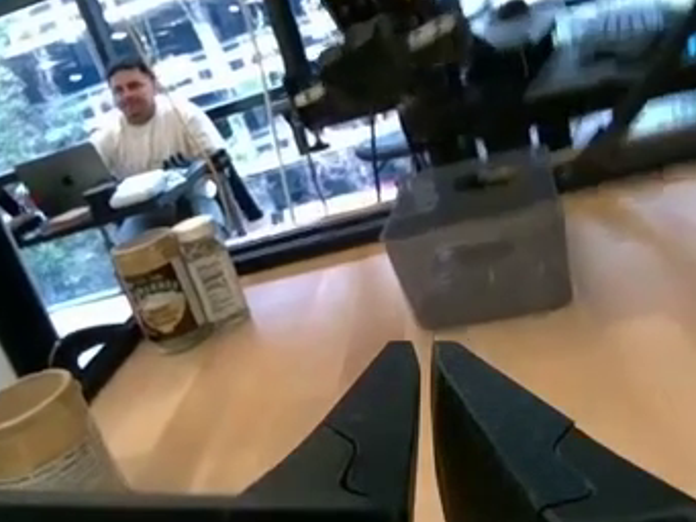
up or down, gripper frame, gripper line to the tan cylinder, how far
down by 140 mm
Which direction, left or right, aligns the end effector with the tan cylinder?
left
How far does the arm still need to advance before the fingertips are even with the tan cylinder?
182 mm
